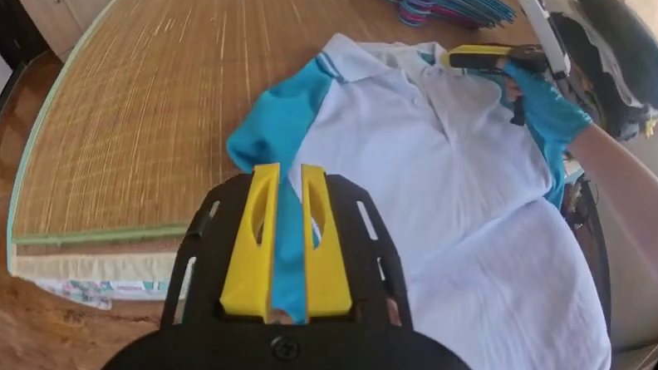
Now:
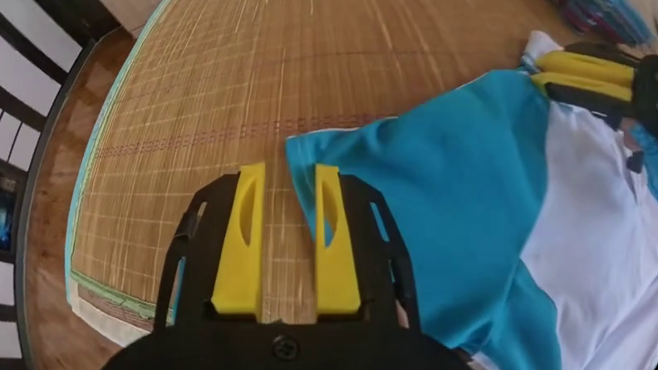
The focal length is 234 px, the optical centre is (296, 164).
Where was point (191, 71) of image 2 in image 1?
[100, 86]
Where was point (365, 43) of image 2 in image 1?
[206, 58]
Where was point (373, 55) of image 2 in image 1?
[208, 65]
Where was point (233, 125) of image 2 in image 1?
[120, 116]
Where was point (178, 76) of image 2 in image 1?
[92, 89]
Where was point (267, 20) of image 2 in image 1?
[152, 48]
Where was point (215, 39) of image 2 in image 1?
[118, 63]
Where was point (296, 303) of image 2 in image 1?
[141, 207]
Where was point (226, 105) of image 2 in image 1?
[118, 105]
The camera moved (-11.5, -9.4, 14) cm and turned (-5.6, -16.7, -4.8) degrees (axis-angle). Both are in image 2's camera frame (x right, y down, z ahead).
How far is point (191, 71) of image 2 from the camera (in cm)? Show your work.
In image 1: (100, 86)
Lens distortion: too large to triangulate
Estimated depth ≈ 30.2 cm
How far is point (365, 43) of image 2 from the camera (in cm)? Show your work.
In image 1: (206, 58)
Lens distortion: too large to triangulate
Estimated depth ≈ 25.4 cm
